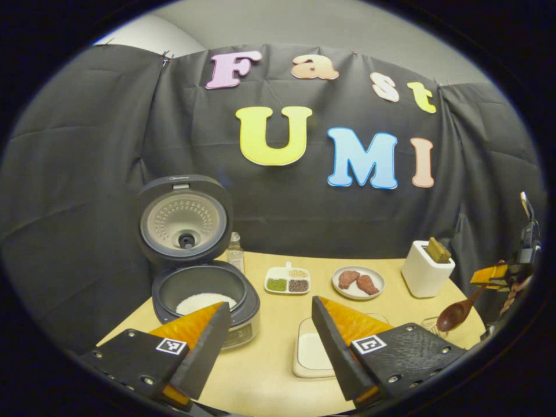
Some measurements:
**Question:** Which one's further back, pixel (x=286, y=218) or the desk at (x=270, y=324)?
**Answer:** Pixel (x=286, y=218)

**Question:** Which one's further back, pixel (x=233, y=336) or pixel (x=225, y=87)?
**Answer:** Pixel (x=225, y=87)

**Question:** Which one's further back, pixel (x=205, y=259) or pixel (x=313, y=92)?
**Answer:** Pixel (x=313, y=92)

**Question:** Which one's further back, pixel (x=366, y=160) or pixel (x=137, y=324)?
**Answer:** Pixel (x=366, y=160)

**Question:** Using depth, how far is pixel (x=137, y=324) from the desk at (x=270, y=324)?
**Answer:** 41.2 cm

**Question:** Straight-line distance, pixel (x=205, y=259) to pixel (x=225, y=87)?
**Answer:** 94.0 cm

